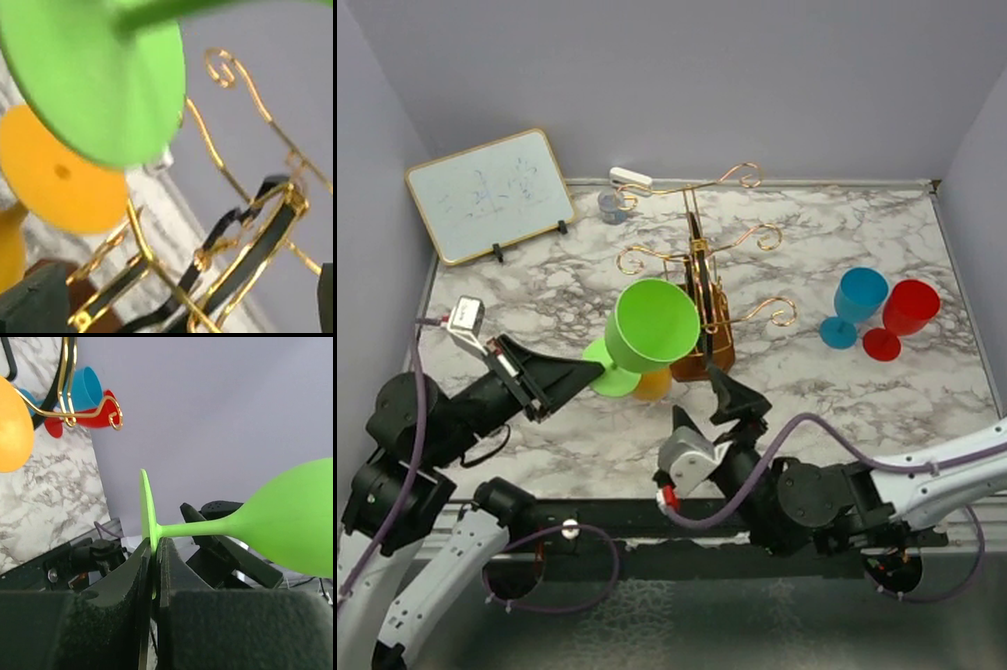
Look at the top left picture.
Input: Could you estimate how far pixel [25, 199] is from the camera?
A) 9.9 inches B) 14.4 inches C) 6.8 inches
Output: A
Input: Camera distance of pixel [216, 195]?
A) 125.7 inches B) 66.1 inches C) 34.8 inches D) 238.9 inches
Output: C
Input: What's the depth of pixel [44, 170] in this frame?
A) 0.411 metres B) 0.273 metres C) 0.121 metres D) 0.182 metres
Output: B
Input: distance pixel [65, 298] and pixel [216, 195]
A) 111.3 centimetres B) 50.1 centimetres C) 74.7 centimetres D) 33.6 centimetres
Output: C
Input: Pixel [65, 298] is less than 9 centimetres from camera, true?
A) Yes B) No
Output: B
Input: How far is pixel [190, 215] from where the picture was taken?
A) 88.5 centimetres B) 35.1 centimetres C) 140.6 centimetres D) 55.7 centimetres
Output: A
